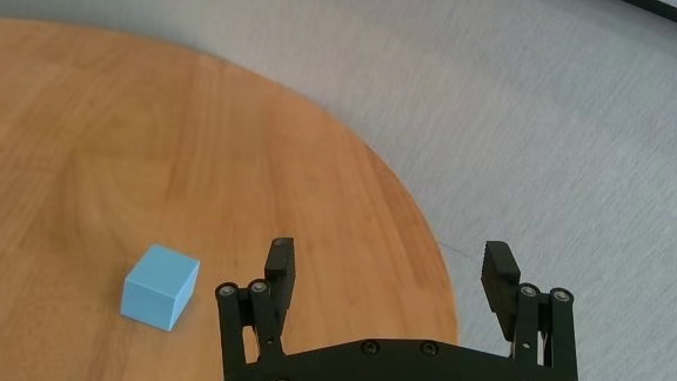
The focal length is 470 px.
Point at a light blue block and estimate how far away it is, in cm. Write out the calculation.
Pixel: (160, 283)
Edge pixels: (128, 275), (188, 298)
Apparent size = sqrt((188 - 128)^2 + (298 - 275)^2) = 64 px
Physical size ≈ 3.6 cm
Depth = focal length * physical size / apparent size = 470 * 3.6 / 64 = 26.4 cm
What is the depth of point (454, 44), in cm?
51.0
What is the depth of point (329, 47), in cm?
55.2
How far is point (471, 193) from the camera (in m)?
0.57
